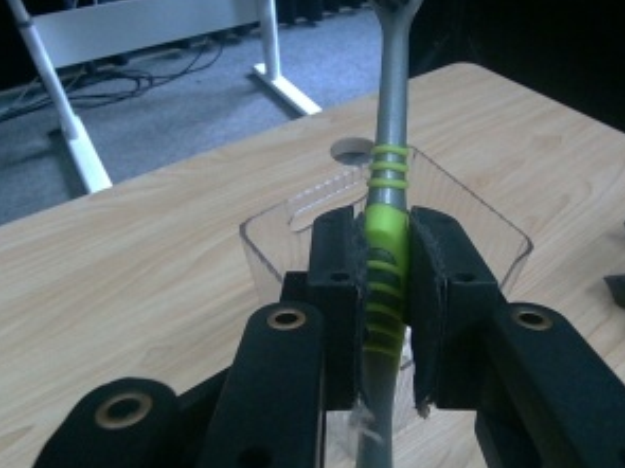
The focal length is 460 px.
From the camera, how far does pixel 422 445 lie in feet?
0.82

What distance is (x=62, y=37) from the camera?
4.649 ft

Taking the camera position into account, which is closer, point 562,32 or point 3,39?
point 562,32

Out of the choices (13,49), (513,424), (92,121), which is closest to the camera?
(513,424)

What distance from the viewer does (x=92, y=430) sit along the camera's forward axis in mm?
56

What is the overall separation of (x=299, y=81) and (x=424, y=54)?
540 millimetres

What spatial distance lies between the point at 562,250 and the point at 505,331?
32.6 centimetres

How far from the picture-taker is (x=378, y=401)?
0.10m

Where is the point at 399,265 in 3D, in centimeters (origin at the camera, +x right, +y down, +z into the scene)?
(1.9, 0.7, 10.1)

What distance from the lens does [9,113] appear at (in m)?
1.74

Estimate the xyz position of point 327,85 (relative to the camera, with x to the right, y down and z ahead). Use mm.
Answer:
(62, -582, 1807)

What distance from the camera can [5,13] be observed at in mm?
1706

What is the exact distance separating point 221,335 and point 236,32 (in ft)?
7.08

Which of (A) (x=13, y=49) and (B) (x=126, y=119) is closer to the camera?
(B) (x=126, y=119)

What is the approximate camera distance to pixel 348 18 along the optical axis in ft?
7.67

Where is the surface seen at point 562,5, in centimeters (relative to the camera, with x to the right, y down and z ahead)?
(58.6, -53.5, 103.4)

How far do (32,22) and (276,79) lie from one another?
0.78 m

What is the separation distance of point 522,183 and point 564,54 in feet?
2.84

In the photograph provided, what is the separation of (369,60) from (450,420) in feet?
6.29

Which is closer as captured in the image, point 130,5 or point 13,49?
point 130,5

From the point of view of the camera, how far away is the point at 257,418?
0.06 meters

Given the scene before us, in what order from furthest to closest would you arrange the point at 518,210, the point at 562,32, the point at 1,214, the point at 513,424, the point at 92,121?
the point at 92,121 > the point at 1,214 > the point at 562,32 > the point at 518,210 > the point at 513,424

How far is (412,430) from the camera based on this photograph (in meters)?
0.26
